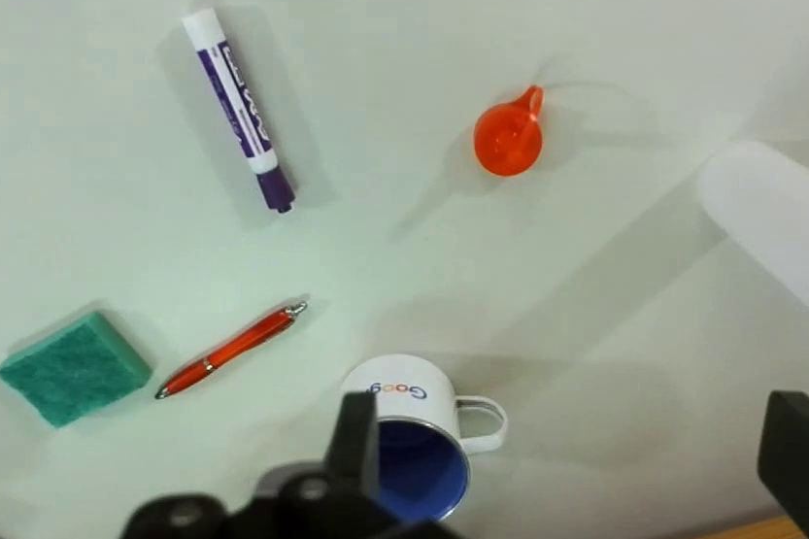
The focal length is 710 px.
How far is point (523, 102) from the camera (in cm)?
42.2
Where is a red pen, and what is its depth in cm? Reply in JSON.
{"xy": [231, 351], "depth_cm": 49.5}
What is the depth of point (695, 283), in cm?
49.1
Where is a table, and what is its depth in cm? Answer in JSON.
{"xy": [97, 133], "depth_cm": 42.9}
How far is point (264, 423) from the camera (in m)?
0.542
